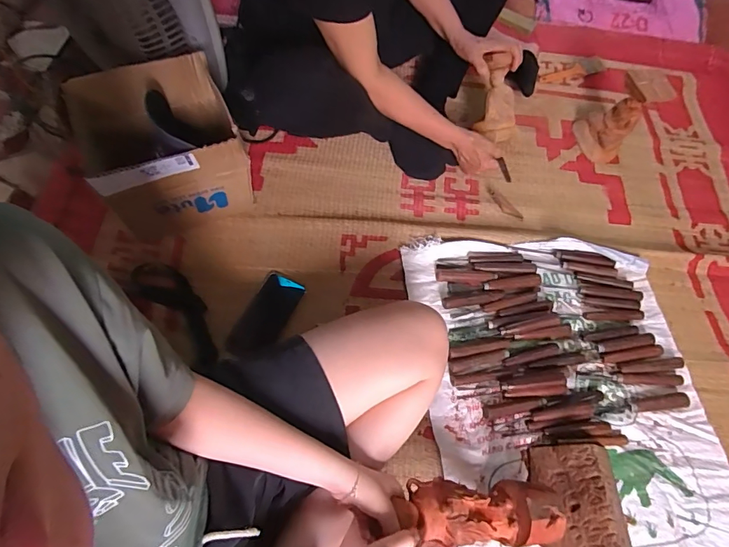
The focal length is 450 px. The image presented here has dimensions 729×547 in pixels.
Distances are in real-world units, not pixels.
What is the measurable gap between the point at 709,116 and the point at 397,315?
41.12 inches

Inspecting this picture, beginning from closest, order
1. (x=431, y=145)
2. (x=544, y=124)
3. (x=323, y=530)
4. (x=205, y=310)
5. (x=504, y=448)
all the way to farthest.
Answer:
(x=323, y=530)
(x=504, y=448)
(x=205, y=310)
(x=431, y=145)
(x=544, y=124)

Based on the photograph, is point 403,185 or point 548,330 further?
point 403,185

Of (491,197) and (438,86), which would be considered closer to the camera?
(491,197)

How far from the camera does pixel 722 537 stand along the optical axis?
681 mm

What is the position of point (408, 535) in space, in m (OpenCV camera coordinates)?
(0.050, 0.295, 0.500)

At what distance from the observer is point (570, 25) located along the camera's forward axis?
122.2 cm

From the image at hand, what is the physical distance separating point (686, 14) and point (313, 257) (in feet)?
4.183

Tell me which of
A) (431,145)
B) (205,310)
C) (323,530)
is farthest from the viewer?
(431,145)

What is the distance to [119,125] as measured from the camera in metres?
0.728

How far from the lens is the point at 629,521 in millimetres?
684

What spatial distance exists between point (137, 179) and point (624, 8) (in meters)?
1.363

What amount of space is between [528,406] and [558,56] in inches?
36.11

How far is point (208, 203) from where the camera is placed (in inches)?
31.63

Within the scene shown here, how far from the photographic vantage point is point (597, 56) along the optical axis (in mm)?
1161

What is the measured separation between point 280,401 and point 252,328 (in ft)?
0.911

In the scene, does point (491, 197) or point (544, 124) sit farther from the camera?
point (544, 124)

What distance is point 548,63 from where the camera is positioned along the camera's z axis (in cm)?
114.4

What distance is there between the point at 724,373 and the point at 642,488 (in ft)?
0.933

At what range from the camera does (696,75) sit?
116.2 cm

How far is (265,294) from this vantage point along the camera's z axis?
2.682ft

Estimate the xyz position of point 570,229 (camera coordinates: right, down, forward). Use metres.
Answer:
(0.428, -0.092, 0.923)

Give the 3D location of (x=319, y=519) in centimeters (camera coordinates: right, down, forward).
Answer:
(-5.7, 31.1, 56.3)
